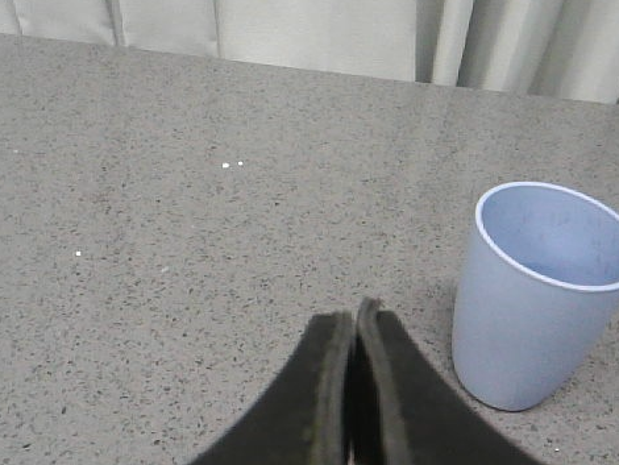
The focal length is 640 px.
The estimated depth of the point at [422, 78] from the camera is 646 millimeters.
Ranking the point at [156, 241] and the point at [310, 181] by depth, the farther comes out as the point at [310, 181].
For the point at [545, 302] versus the point at [549, 260], the deeper object is the point at [549, 260].
The camera is separated from the point at [134, 170] by 475 millimeters.
The point at [196, 183] is at a depth of 469 millimeters.
